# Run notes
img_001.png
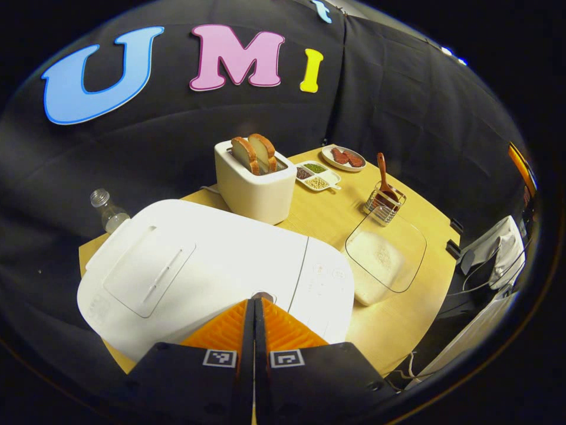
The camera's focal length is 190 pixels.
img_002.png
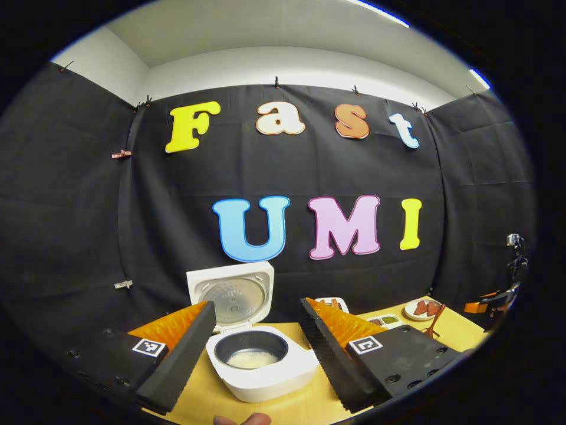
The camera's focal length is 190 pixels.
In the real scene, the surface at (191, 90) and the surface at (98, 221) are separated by 99 cm, point to point.
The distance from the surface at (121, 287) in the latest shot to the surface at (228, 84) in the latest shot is 136 cm.
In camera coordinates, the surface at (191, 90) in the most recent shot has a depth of 82 cm.
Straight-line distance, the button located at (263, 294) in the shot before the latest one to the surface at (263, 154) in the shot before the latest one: 31 cm.
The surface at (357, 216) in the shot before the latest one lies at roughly 53 cm from the camera.
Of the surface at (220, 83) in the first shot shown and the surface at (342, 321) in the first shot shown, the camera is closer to the surface at (342, 321) in the first shot shown.
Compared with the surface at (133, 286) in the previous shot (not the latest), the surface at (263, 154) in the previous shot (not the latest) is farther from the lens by 24 cm.
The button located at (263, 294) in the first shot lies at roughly 14 cm from the camera.
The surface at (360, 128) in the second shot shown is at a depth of 88 cm.
